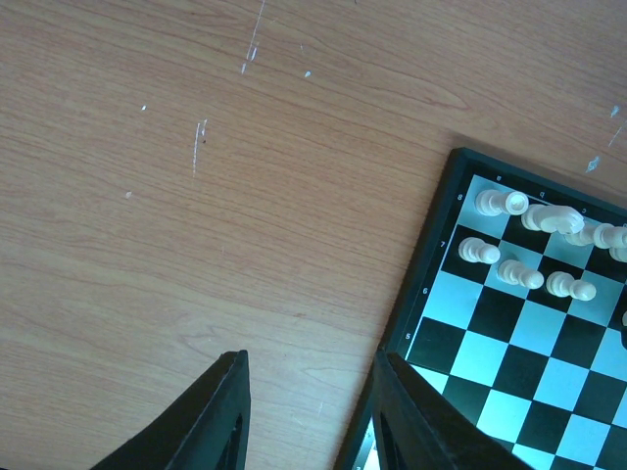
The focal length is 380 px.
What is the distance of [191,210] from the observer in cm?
24.4

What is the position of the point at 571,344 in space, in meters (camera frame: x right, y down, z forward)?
(0.177, 0.073, 0.257)

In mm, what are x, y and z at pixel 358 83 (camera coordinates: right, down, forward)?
(31, -98, 245)

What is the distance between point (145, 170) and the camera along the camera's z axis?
0.239 metres

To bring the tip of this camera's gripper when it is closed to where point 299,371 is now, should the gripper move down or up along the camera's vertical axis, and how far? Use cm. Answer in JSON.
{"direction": "down", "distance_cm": 5.7}

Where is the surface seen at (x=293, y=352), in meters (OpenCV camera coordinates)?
(-0.011, 0.077, 0.258)

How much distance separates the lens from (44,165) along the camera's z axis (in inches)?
9.19

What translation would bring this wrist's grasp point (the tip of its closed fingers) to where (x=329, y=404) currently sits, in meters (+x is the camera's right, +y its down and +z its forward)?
(0.013, 0.082, 0.168)

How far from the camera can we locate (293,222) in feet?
0.821

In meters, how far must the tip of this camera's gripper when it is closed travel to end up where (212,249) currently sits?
0.167

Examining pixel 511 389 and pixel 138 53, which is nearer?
pixel 138 53

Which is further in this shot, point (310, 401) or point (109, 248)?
point (310, 401)

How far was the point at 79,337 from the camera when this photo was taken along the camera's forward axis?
0.802 feet

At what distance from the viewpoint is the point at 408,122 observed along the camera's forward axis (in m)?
0.250

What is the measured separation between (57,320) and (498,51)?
1.100 feet

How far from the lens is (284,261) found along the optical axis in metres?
0.252

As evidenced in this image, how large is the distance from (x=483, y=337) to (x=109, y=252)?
24.9 cm

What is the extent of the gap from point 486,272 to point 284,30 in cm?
20.0

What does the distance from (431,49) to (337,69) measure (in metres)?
0.063

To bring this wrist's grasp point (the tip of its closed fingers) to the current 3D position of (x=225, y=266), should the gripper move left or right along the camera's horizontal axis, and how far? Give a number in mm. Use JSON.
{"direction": "left", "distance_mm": 55}

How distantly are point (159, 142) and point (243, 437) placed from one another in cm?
20.0

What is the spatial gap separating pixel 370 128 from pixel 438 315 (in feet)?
0.423

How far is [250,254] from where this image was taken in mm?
250

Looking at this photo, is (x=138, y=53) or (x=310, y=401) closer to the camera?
(x=138, y=53)

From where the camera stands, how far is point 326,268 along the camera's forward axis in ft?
0.836
